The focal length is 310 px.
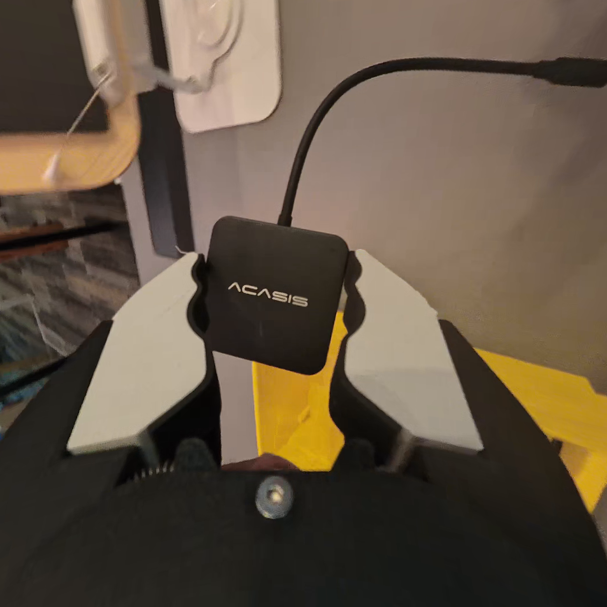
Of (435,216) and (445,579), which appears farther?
(435,216)

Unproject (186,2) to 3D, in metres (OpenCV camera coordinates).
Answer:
(-0.136, -0.349, 0.324)

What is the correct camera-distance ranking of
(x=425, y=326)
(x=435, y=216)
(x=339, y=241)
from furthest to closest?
(x=435, y=216)
(x=339, y=241)
(x=425, y=326)

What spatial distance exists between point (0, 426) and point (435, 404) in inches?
158.98

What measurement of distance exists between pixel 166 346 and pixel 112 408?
0.019 metres

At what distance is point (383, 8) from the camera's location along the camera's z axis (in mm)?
250

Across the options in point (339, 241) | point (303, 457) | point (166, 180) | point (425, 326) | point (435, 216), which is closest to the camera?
point (425, 326)

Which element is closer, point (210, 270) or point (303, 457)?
point (210, 270)

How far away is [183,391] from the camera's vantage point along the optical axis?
2.71 inches

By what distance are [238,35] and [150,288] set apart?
1.189ft

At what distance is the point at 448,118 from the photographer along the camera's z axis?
0.854 feet

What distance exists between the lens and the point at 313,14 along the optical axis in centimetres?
27.6

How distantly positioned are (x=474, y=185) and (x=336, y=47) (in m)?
0.180

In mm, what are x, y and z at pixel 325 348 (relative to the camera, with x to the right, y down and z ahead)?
(8, 18, 136)

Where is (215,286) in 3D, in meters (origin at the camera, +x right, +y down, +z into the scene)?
(-0.039, -0.008, 0.134)

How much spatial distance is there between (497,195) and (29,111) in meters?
0.371

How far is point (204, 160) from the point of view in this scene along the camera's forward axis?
0.409m

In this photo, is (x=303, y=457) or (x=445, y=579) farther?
(x=303, y=457)

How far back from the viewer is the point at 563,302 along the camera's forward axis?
27.4 cm

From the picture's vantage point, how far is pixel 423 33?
246 mm

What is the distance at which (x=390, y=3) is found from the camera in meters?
0.247

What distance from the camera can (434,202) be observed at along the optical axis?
291mm

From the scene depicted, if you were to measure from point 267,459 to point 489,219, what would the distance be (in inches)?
10.19
